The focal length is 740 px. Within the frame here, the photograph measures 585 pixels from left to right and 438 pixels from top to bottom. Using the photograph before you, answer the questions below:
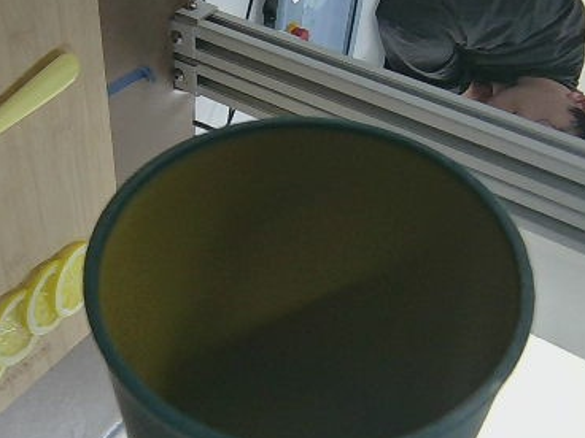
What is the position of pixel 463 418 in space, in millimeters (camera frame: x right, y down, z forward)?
(27, 31, 117)

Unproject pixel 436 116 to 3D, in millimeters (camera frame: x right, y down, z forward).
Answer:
(90, -65, 473)

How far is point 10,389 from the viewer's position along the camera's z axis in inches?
21.29

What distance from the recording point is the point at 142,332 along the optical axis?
0.539 ft

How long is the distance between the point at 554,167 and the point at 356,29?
27.82 inches

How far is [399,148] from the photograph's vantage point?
0.154 metres

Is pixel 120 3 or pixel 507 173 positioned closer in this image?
pixel 507 173

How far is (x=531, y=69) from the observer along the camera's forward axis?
4.153ft

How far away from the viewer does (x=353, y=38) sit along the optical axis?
110.9cm

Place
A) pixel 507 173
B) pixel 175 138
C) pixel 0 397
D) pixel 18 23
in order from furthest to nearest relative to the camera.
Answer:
pixel 175 138 > pixel 0 397 > pixel 507 173 > pixel 18 23

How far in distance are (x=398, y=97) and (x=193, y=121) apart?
0.736 feet

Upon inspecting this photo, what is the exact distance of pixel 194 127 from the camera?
2.148 feet

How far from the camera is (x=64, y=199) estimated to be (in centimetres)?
50.8

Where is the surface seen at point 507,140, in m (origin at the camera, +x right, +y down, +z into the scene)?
(0.130, -0.048, 0.455)

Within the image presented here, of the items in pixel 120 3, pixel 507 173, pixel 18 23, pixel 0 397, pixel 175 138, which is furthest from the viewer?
pixel 175 138

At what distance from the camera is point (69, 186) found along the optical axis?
0.506 m

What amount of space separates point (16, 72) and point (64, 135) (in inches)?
2.63

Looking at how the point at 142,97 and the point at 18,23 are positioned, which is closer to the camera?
the point at 18,23

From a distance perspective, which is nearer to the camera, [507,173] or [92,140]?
[507,173]

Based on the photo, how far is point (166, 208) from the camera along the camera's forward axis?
0.156 m

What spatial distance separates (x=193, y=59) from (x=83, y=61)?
112mm

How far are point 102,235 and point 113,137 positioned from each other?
42.9cm
